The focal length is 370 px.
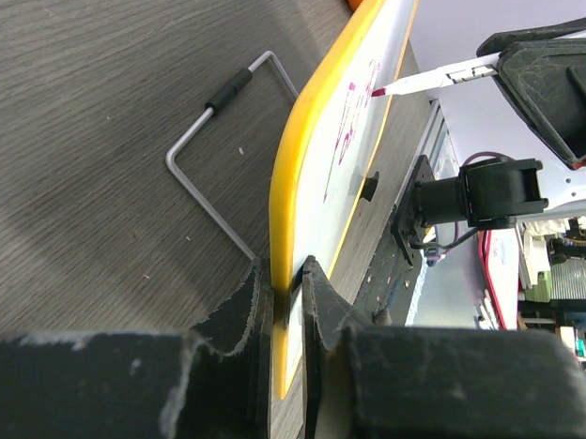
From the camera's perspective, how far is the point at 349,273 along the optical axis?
1.204 ft

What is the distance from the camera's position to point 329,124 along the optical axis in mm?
104

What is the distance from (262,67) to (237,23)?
0.04 meters

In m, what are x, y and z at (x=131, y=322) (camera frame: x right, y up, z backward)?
(-0.082, -0.052, -0.185)

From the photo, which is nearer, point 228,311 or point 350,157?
point 228,311

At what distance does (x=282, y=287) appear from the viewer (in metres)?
0.12

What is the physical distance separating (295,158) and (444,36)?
69.1cm

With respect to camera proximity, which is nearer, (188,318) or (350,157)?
(350,157)

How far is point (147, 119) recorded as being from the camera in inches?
8.27

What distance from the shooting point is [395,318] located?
16.84 inches

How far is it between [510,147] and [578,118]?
24.21 inches

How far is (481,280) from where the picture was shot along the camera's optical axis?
0.82 m

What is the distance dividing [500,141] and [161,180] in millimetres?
731

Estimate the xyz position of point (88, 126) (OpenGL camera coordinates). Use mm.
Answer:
(-102, 47, -183)

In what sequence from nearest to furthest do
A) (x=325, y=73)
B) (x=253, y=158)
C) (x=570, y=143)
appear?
(x=325, y=73), (x=570, y=143), (x=253, y=158)

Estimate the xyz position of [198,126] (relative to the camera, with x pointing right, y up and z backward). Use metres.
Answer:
(-0.060, 0.060, -0.236)

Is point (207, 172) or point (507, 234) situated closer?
point (207, 172)

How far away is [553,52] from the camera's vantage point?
17.3cm

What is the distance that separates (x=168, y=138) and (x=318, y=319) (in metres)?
0.17

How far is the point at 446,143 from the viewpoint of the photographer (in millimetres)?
736

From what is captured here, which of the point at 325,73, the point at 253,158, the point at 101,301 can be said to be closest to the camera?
the point at 325,73

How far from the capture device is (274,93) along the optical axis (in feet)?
1.01

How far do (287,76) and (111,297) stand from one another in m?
0.23
